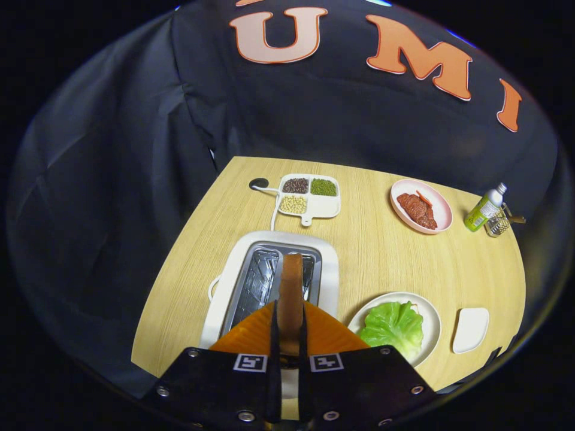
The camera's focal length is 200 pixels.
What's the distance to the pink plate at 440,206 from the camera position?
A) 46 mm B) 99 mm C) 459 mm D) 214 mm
C
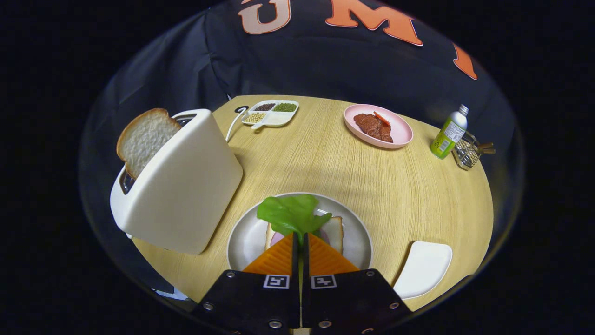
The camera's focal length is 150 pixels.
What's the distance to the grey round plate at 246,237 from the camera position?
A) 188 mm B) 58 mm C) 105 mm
A
